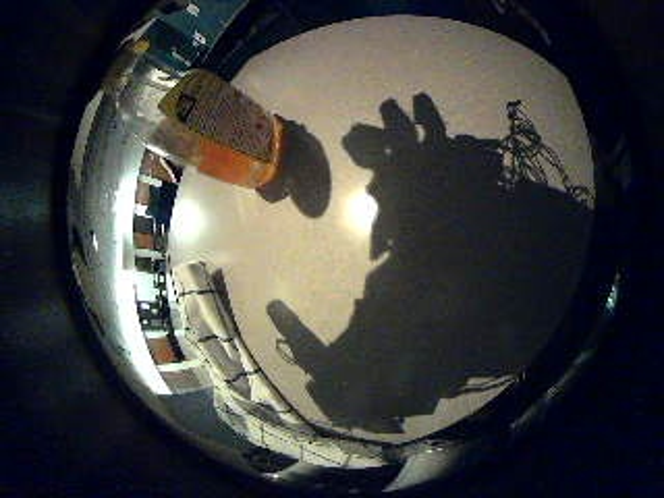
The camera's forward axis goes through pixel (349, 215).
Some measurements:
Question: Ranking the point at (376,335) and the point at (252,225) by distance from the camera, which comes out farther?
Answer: The point at (252,225)

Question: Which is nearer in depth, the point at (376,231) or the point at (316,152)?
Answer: The point at (376,231)

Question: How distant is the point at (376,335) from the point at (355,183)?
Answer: 89 millimeters

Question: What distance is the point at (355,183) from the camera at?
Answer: 93 millimeters

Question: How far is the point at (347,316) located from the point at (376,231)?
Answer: 53 millimeters

